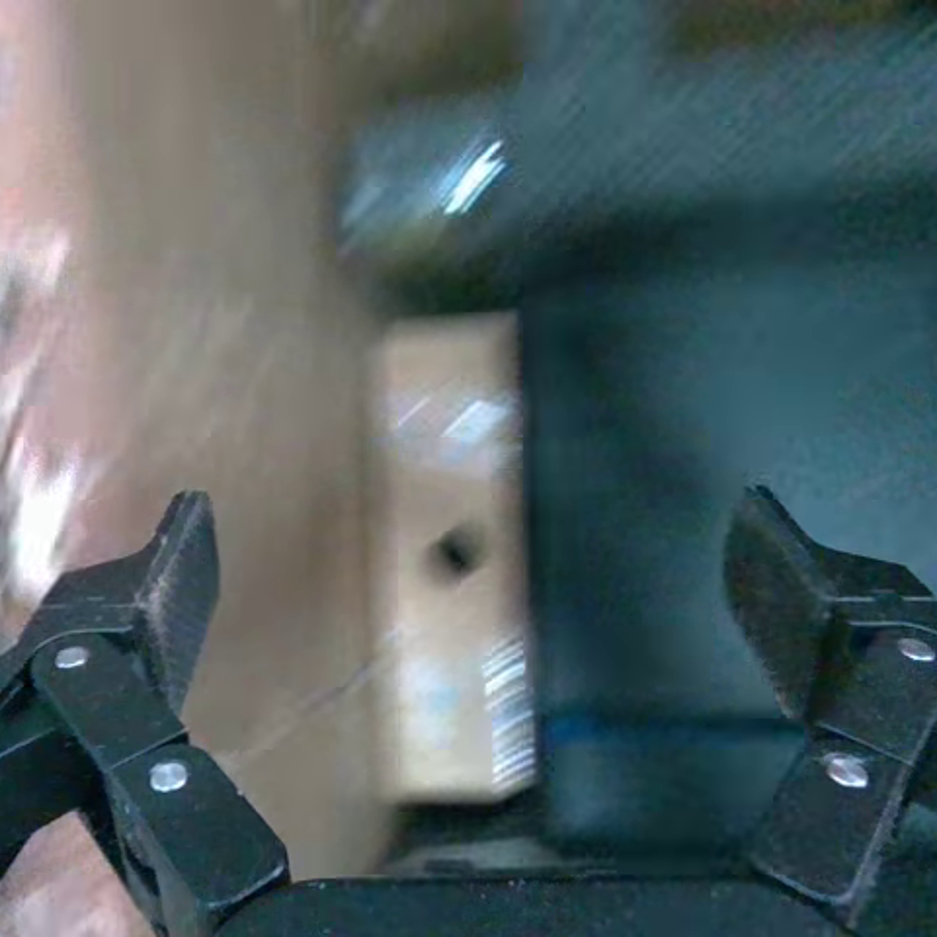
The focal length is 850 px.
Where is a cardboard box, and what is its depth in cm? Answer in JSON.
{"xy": [455, 588], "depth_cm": 31.9}
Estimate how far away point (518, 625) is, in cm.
31.6
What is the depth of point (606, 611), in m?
0.312
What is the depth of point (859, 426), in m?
0.298
